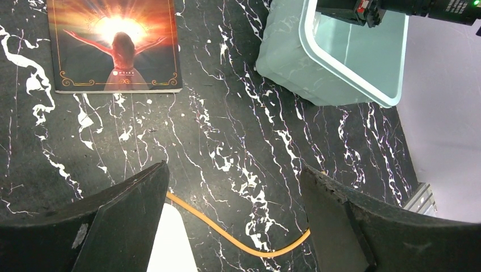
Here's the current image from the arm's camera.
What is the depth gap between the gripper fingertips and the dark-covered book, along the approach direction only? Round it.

~21 cm

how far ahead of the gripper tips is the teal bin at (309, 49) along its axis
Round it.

~18 cm

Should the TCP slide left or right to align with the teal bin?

Right

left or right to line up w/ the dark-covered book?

Left

